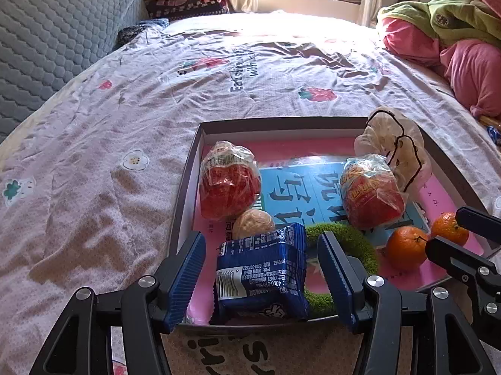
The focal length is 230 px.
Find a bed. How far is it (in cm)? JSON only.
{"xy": [98, 151], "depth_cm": 25.6}
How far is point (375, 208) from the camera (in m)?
0.162
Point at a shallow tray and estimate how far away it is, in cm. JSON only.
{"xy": [188, 181], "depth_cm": 21.2}
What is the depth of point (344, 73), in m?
0.490
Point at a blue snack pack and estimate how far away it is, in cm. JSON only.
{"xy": [264, 274], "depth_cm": 12.7}
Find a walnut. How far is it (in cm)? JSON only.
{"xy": [255, 224], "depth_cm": 16.8}
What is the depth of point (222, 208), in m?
0.179
